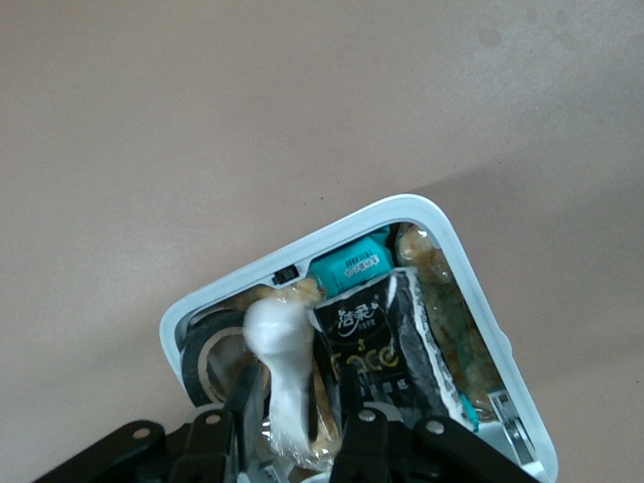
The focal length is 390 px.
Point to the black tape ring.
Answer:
[206, 352]

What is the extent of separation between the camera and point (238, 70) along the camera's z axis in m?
0.283

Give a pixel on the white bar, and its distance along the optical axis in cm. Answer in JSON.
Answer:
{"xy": [283, 352], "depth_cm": 17.4}

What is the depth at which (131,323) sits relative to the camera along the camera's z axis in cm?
33.3

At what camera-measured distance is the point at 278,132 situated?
11.20 inches

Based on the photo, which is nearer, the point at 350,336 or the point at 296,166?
the point at 350,336

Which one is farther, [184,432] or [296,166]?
[296,166]

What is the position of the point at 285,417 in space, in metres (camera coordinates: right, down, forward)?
(-0.018, 0.080, 0.177)

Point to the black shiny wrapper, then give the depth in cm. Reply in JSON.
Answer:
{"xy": [377, 347], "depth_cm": 16.4}

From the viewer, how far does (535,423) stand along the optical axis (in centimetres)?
16.2

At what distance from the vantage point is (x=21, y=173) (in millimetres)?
333

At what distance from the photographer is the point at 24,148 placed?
329mm

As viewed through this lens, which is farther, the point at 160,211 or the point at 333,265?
the point at 160,211

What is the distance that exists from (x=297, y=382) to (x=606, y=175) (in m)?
0.231

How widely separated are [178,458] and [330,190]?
0.698ft

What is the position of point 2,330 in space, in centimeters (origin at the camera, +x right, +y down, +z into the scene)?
(-30.2, 8.2, 36.2)

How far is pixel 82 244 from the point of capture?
1.088 feet

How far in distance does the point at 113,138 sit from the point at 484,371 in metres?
0.313

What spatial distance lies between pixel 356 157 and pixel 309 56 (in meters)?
0.078

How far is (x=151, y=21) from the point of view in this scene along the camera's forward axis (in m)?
0.291
